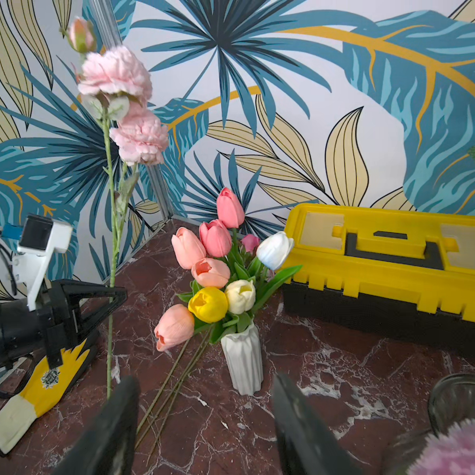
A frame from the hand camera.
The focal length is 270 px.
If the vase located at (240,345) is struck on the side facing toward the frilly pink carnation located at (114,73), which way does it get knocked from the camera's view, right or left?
Right.
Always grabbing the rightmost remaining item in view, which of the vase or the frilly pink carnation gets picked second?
The frilly pink carnation.
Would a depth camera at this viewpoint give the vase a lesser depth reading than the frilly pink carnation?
No.
